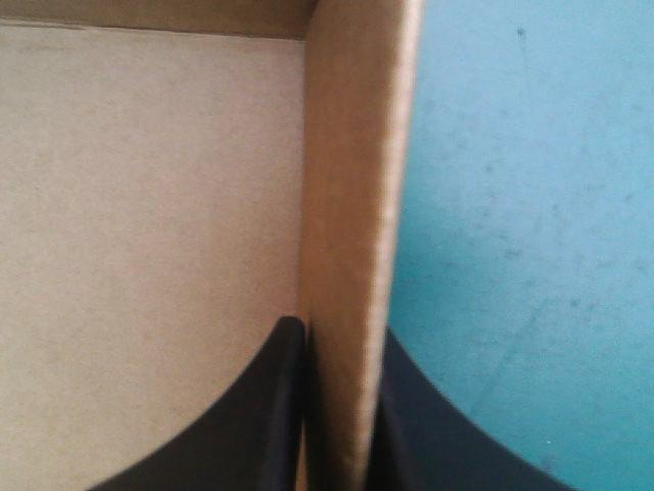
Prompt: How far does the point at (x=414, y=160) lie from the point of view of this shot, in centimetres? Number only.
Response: 16.5

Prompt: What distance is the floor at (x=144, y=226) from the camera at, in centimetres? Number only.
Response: 15.5

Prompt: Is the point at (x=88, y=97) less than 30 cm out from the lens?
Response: Yes

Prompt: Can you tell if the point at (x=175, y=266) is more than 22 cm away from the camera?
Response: No

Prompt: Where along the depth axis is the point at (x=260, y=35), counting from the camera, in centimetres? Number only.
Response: 14.0

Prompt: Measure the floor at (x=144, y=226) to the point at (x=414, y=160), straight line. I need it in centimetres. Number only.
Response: 8.7

